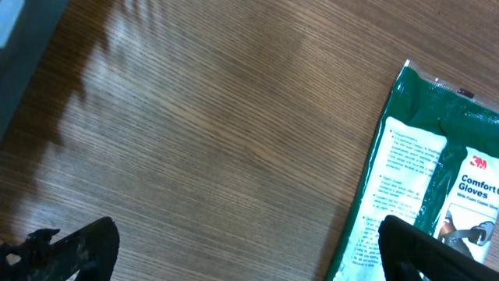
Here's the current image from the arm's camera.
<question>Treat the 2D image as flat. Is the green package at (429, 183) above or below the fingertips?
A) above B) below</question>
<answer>A) above</answer>
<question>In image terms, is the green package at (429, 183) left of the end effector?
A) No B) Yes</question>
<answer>A) No</answer>
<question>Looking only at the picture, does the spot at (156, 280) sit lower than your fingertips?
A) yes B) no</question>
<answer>A) yes</answer>
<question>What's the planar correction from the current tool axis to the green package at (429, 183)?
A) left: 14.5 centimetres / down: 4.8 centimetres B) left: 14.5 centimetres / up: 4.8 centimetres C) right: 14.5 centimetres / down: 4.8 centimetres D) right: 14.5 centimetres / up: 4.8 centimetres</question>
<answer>C) right: 14.5 centimetres / down: 4.8 centimetres</answer>
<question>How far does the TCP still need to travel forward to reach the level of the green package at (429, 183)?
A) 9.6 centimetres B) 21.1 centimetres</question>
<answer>A) 9.6 centimetres</answer>
